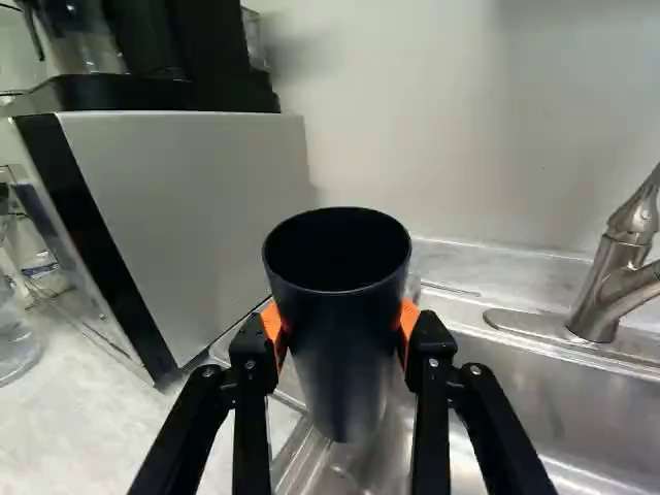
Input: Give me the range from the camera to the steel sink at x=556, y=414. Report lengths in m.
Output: Looking through the camera, the steel sink at x=556, y=414 is about 0.352 meters away.
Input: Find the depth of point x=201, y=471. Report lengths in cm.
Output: The camera is separated from point x=201, y=471 by 10.0 centimeters.
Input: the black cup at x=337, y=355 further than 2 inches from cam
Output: Yep.
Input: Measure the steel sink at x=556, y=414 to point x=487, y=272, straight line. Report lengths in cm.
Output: The vector from the steel sink at x=556, y=414 to point x=487, y=272 has a length of 23.2 centimeters.
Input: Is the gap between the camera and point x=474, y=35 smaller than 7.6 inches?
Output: Nope.
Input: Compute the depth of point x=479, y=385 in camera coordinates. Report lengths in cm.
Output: Point x=479, y=385 lies at roughly 11.1 centimeters from the camera.
